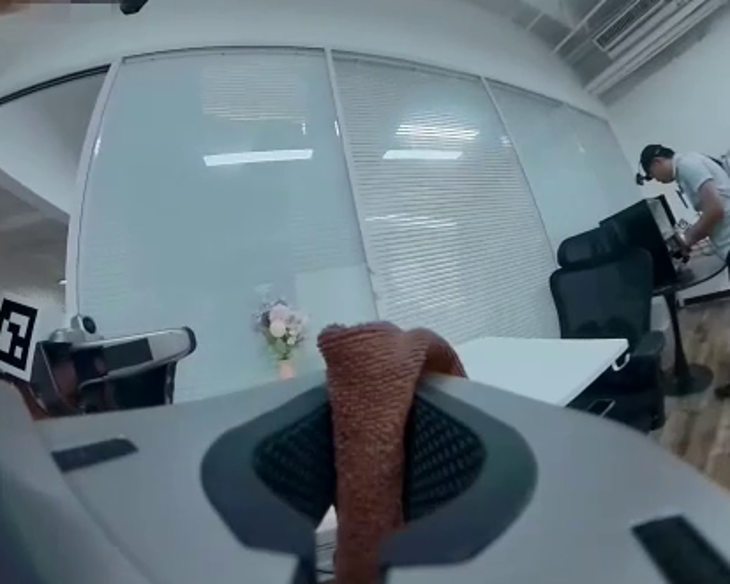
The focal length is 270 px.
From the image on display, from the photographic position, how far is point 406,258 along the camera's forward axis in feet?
3.47

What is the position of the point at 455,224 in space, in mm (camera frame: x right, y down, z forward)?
(418, -298, 1146)

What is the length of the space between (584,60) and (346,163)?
11.754 feet

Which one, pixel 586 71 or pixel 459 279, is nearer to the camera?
pixel 459 279

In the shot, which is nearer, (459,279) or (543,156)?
(459,279)

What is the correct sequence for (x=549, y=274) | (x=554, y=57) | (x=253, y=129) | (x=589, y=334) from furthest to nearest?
1. (x=554, y=57)
2. (x=549, y=274)
3. (x=589, y=334)
4. (x=253, y=129)

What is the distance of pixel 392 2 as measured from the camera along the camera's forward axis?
1.24 meters

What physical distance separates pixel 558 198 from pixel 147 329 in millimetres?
2208

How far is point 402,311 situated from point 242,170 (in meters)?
0.83

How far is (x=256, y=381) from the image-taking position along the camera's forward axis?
0.88m

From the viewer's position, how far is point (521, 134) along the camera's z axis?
1.39m

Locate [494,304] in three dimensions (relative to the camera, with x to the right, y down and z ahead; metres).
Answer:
(0.592, 0.072, 1.159)

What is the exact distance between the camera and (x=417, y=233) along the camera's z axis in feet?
3.55

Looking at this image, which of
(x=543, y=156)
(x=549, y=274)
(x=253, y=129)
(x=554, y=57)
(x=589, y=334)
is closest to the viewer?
(x=253, y=129)

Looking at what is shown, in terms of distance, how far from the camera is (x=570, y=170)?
1.51 m

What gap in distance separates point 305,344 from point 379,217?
1.847 ft

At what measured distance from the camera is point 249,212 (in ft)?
2.98

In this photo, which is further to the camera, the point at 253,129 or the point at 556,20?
the point at 556,20

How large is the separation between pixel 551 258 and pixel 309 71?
5.442 feet

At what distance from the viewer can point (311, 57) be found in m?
1.03

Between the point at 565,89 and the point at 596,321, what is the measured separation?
2.42 meters

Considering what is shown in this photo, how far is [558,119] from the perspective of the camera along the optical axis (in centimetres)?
159.5

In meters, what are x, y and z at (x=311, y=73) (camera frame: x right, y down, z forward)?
(-0.286, -1.065, 1.024)
